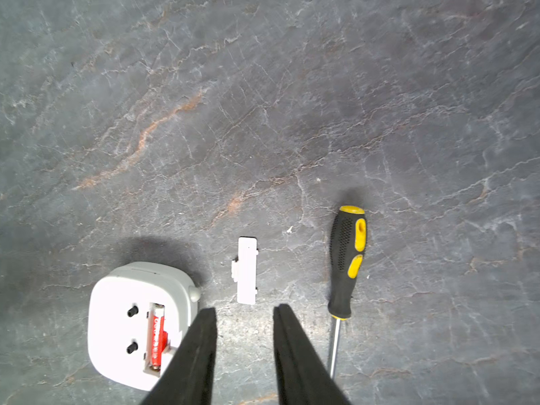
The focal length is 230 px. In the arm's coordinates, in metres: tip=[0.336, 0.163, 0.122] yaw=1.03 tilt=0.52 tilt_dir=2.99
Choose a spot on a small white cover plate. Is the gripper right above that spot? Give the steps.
Small white cover plate: pixel (247, 270)
Spot straight below the gripper: (272, 258)
Error right in the picture: about -0.023 m
Error up in the picture: about -0.012 m
Picture right, in the arm's axes = (cos(yaw), sin(yaw)) = (cos(1.03), sin(1.03)) = (0.515, 0.857)
Picture up, in the arm's axes = (-sin(yaw), cos(yaw)) = (-0.857, 0.515)
Move = error right * picture right + error up * picture up = -0.023 * (0.515, 0.857) + (-0.012) * (-0.857, 0.515) = (-0.002, -0.026) m
Goal = tip + move = (0.336, 0.163) + (-0.002, -0.026) = (0.334, 0.137) m
Length of the move = sqrt((-0.002)^2 + (-0.026)^2) = 0.026 m
Lined up (within 0.02 m)? 0.026 >= 0.02, so no
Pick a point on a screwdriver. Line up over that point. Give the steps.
Screwdriver: pixel (344, 266)
Spot straight below the gripper: (272, 258)
Error right in the picture: about 0.057 m
Error up in the picture: about 0.002 m
Picture right, in the arm's axes = (cos(yaw), sin(yaw)) = (cos(1.03), sin(1.03)) = (0.515, 0.857)
Picture up, in the arm's axes = (-sin(yaw), cos(yaw)) = (-0.857, 0.515)
Move = error right * picture right + error up * picture up = 0.057 * (0.515, 0.857) + 0.002 * (-0.857, 0.515) = (0.028, 0.050) m
Goal = tip + move = (0.336, 0.163) + (0.028, 0.050) = (0.364, 0.213) m
Length of the move = sqrt(0.028^2 + 0.050^2) = 0.057 m
Lined up before moving (within 0.02 m)? 0.057 >= 0.02, so no
